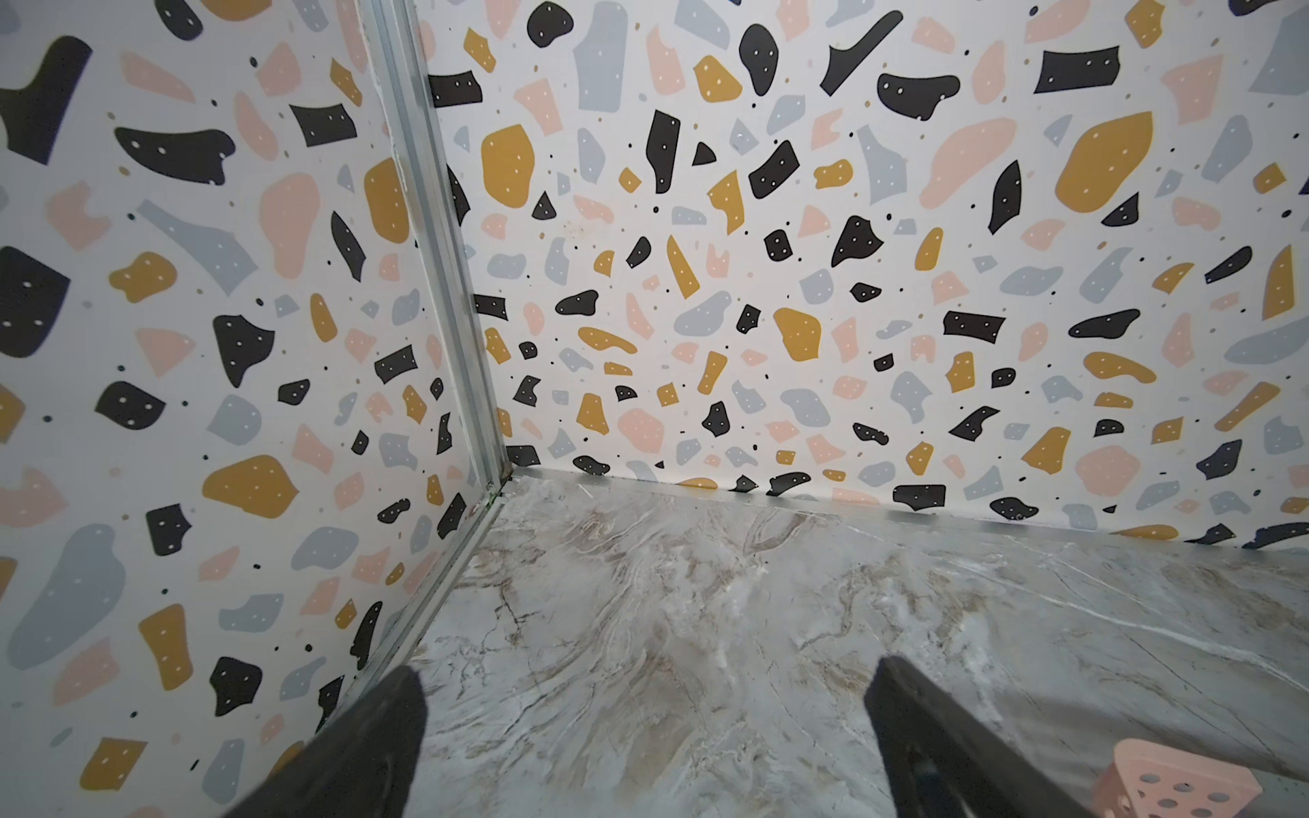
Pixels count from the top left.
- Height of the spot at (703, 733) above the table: 0.0 inches
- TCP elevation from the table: 10.5 inches
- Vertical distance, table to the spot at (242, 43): 15.7 inches
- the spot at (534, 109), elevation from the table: 14.3 inches
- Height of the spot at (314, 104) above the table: 14.5 inches
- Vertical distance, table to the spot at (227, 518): 5.9 inches
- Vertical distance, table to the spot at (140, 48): 15.4 inches
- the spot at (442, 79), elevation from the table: 15.2 inches
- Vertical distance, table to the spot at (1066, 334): 7.6 inches
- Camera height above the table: 14.1 inches
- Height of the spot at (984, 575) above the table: 0.0 inches
